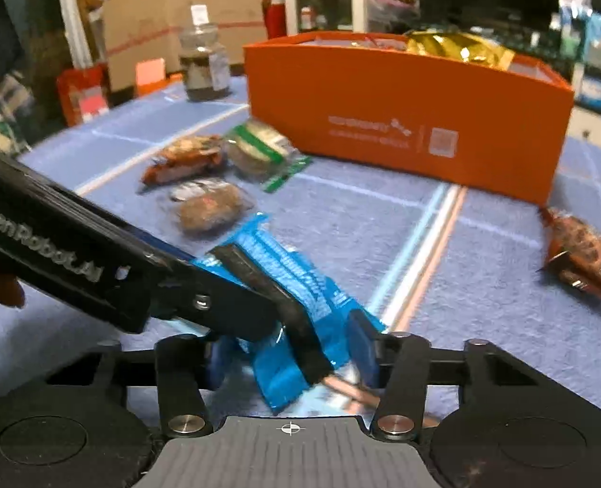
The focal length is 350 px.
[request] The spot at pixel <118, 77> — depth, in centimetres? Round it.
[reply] 142 cm
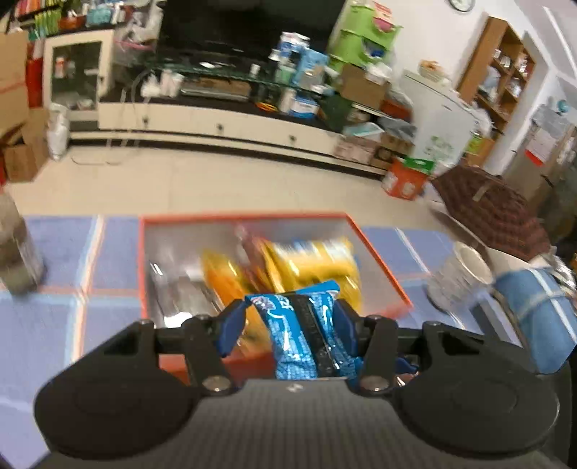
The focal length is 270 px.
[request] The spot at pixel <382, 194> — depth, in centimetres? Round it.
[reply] 170 cm
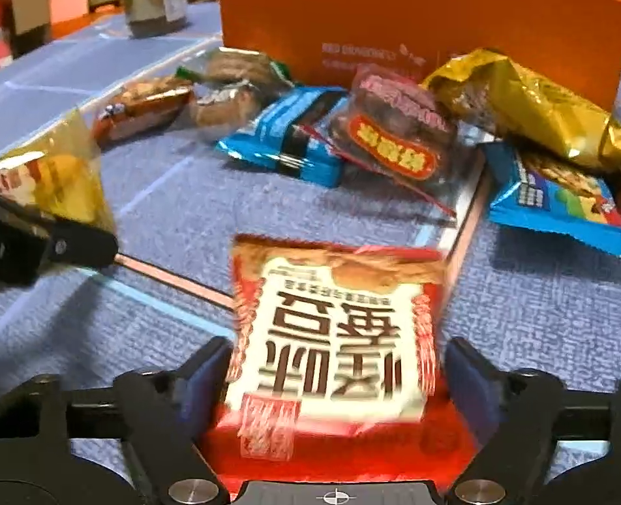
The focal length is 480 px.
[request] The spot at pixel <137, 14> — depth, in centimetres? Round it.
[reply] 50 cm
